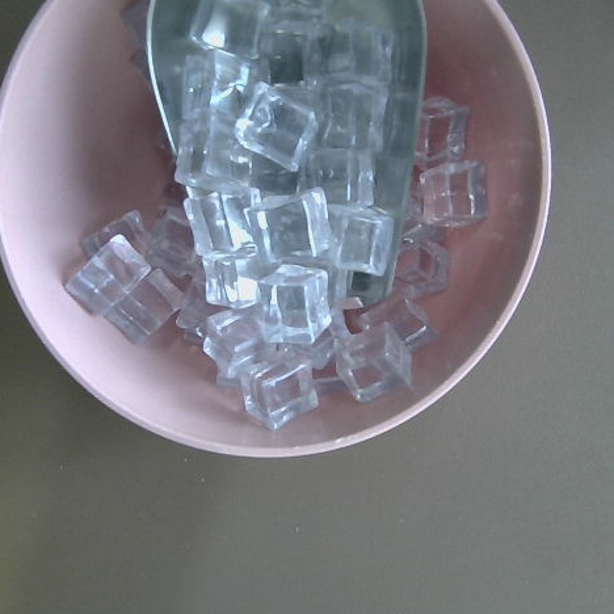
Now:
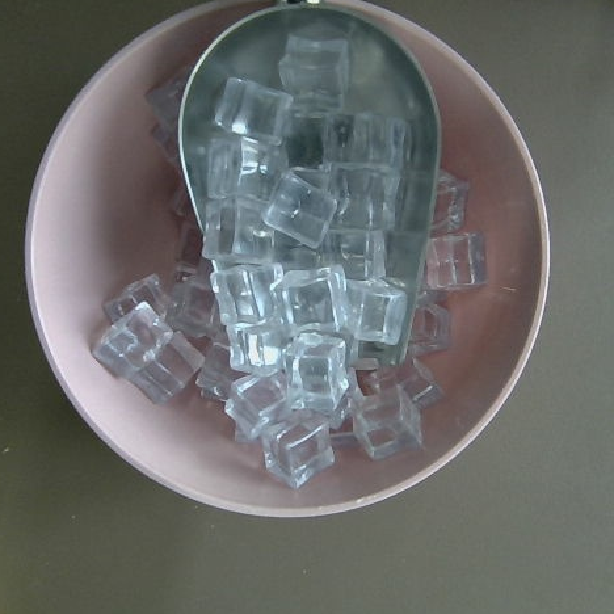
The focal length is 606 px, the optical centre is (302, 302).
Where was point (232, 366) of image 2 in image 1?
[208, 300]
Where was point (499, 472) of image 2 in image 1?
[504, 430]
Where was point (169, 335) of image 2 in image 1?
[146, 270]
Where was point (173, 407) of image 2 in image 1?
[153, 348]
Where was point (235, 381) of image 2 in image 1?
[212, 316]
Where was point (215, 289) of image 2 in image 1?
[190, 217]
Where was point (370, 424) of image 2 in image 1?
[355, 362]
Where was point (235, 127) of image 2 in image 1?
[207, 39]
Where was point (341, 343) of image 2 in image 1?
[321, 272]
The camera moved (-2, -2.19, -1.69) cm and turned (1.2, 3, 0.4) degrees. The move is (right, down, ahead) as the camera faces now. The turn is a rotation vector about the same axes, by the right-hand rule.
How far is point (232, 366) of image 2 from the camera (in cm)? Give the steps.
Match in image 1: (208, 300)
Lens distortion: small
Without the rotation = (208, 300) rotated by (-1.2, -3, -0.4) degrees = (175, 314)
Parallax in x = 175 - 232 = -57 px
Pixels from centre = 175 - 302 = -127 px
Depth = (focal length * move right - pixels from centre * move ahead) / parallax = (606 * (-2) - (-127) * (-1.69)) / (-57) = (-1212 - 214.63) / (-57) = -1426.63 / (-57) = 25.0 cm
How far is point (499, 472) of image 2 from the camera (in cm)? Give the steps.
Match in image 1: (504, 430)
Lens distortion: small
Without the rotation = (504, 430) rotated by (-1.2, -3, -0.4) degrees = (471, 440)
Parallax in y = 440 - 472 = -32 px
Pixels from centre = 440 - 302 = 138 px
Depth = (focal length * move down - pixels from centre * move ahead) / parallax = (606 * (-2.19) - 138 * (-1.69)) / (-32) = (-1327.14 - (-233.22)) / (-32) = -1093.92 / (-32) = 34.2 cm
